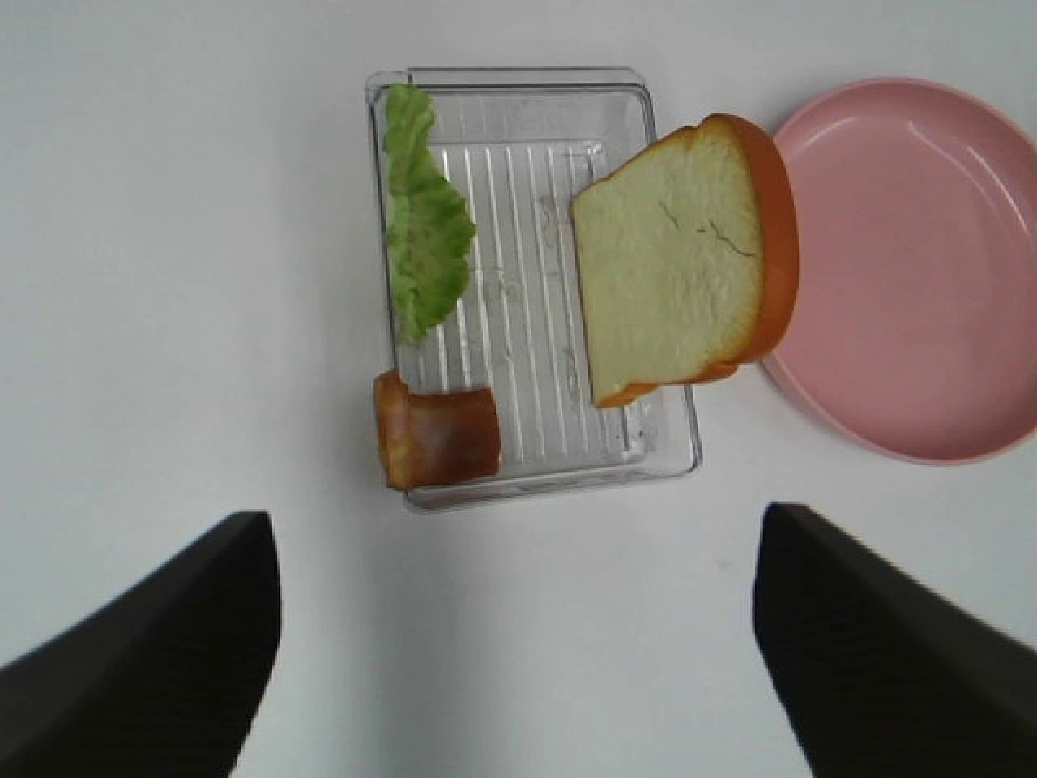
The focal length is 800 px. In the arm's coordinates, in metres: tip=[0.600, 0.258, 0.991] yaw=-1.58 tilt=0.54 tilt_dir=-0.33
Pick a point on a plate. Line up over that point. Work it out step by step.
Plate: at (924, 276)
Spot straight below the gripper: (398, 502)
Error right in the picture ~ 0.285 m
Error up in the picture ~ 0.126 m
Picture right, in the arm's axes = (cos(yaw), sin(yaw)) = (cos(-1.58), sin(-1.58)) = (-0.009, -1.000)
Picture up, in the arm's axes = (-sin(yaw), cos(yaw)) = (1.000, -0.009)
Move = error right * picture right + error up * picture up = 0.285 * (-0.009, -1.000) + 0.126 * (1.000, -0.009) = (0.123, -0.286) m
Target = tip + move = (0.600, 0.258) + (0.123, -0.286) = (0.723, -0.028) m
Distance to move = sqrt(0.123**2 + (-0.286)**2) = 0.311 m
Lined up before moving (within 0.02 m)? 0.311 >= 0.02, so no
